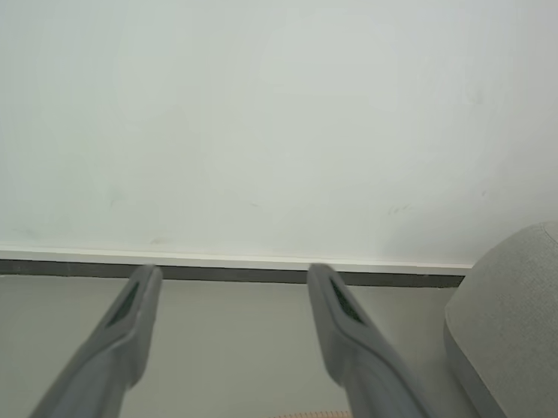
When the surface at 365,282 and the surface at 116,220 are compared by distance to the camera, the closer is the surface at 116,220.
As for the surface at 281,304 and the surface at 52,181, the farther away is the surface at 281,304.
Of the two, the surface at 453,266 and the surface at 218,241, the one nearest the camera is the surface at 218,241.
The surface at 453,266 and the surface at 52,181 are 35.1 in apart.
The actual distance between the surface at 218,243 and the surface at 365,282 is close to 14.4 in.
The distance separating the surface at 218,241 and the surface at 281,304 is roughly 7.7 in.
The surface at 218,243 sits 29.8 in from the camera.
